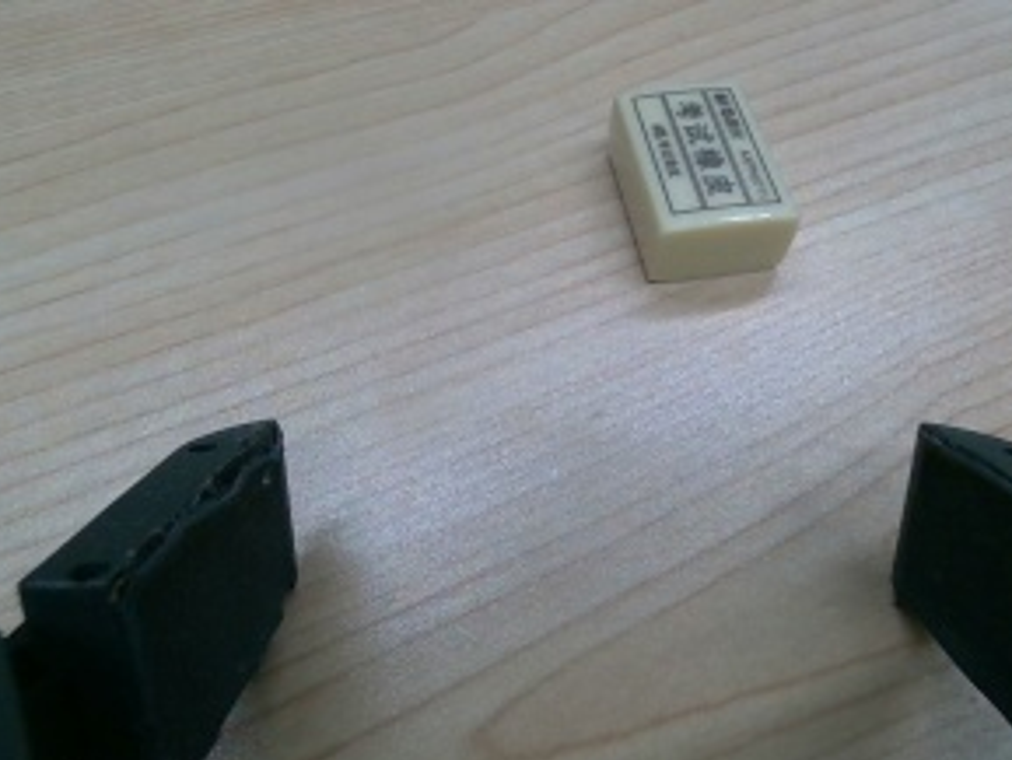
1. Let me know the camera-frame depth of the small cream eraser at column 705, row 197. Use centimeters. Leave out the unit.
11.8
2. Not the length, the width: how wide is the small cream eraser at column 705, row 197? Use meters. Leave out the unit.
0.024
